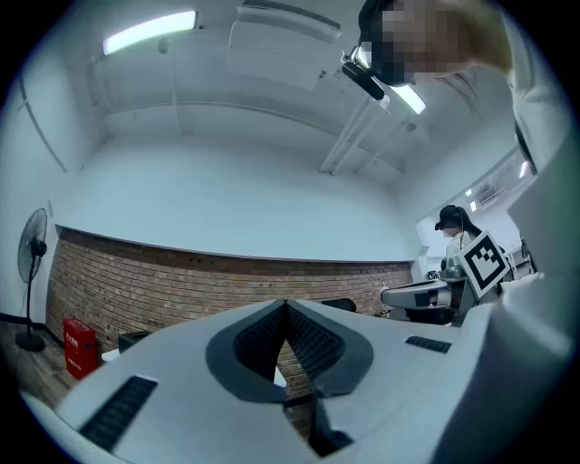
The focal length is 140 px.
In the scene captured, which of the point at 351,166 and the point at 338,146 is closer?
the point at 338,146

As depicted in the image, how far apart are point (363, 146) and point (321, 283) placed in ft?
7.990

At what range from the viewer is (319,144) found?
2.029 meters

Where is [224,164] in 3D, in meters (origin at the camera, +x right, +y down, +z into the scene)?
(-0.826, -0.849, 1.515)

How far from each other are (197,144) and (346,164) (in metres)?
2.569

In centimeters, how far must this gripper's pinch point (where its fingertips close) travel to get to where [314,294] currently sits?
139.9

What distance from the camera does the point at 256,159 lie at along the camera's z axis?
1.727 metres

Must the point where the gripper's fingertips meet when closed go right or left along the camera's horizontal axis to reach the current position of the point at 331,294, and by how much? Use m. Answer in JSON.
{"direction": "right", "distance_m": 0.445}

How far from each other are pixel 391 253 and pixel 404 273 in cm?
66.0

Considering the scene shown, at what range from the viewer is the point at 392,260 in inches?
70.53

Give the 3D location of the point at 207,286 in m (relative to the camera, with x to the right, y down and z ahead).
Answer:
(-0.730, 0.487, 1.060)

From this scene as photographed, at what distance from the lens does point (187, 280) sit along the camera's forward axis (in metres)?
1.016

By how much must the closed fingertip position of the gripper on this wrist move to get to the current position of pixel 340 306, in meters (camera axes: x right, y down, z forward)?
(0.462, 0.651, 1.041)

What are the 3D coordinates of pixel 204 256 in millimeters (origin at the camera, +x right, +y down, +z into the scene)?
(-812, 227, 1161)

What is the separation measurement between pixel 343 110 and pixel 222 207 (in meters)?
2.204

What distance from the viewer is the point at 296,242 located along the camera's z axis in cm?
139.1

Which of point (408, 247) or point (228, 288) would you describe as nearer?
point (228, 288)

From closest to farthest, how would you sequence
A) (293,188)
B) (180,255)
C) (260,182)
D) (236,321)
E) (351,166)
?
(236,321)
(180,255)
(260,182)
(293,188)
(351,166)

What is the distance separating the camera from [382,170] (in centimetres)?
249.1

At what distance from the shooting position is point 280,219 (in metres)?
1.444

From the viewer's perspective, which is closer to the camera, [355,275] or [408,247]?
[355,275]

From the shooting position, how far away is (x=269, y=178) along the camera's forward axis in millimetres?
1650

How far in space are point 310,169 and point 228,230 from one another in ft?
5.013

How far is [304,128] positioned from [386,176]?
2158 mm

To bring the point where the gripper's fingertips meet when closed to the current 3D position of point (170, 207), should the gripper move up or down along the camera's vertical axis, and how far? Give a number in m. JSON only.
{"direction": "up", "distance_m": 0.302}

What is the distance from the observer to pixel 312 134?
1.878 m

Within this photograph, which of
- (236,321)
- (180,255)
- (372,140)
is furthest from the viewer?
(372,140)
